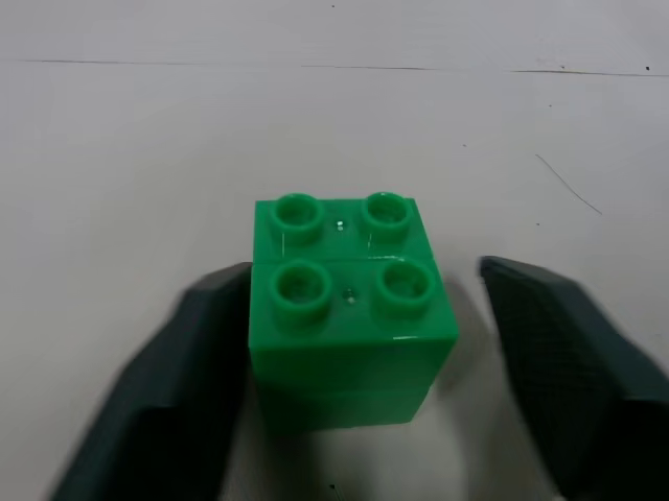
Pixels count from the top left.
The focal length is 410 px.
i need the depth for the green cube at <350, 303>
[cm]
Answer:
7.3 cm.
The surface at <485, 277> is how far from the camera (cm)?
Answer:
9.7 cm.
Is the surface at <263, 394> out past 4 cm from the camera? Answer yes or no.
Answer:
Yes.
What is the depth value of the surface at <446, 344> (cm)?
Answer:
7.2 cm.
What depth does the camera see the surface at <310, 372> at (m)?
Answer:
0.074 m.
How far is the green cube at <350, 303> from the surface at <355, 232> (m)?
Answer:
0.017 m.
